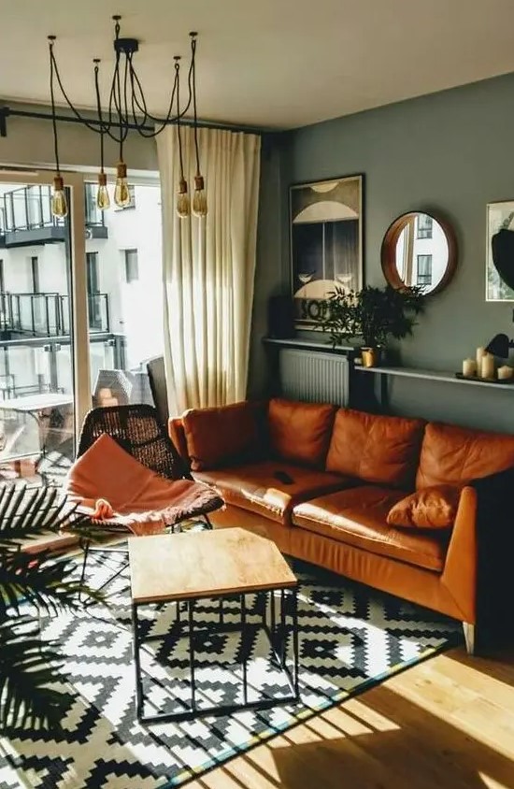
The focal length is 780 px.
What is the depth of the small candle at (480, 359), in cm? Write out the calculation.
Opposite edges: (481, 346), (478, 375)
Actual size: about 15.5 cm
Apparent size = sqrt((481 - 478)^2 + (375 - 346)^2) = 29 px
Depth = focal length * actual size / apparent size = 780 * 15.5 / 29 = 416.9 cm
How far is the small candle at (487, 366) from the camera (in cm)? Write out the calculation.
Opposite edges: (486, 352), (486, 379)
Actual size: about 13.9 cm
Apparent size = 379 - 352 = 27 px
Depth = focal length * actual size / apparent size = 780 * 13.9 / 27 = 401.6 cm
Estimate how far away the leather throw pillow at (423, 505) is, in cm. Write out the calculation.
Opposite edges: (390, 509), (456, 512)
Actual size: about 29.1 cm
Apparent size = sqrt((456 - 390)^2 + (512 - 509)^2) = 66 px
Depth = focal length * actual size / apparent size = 780 * 29.1 / 66 = 343.9 cm
